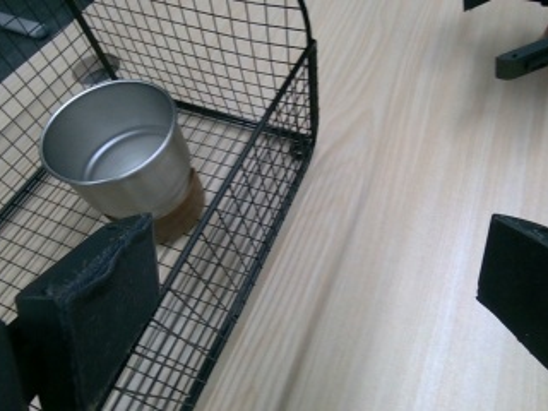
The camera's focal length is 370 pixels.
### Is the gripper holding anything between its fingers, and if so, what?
No, the gripper is not holding anything between its fingers.

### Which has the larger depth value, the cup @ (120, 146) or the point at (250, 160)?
point at (250, 160)

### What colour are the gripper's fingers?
The gripper's fingers are black.

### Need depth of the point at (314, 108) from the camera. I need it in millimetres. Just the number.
274

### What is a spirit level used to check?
A spirit level is used to check whether a surface is perfectly horizontal or vertical.

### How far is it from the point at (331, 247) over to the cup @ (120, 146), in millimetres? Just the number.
166

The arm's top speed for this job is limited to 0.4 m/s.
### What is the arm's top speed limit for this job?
0.4 m/s

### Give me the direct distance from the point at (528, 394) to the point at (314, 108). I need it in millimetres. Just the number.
224

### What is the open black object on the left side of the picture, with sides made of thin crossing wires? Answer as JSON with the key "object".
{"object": "wire basket"}

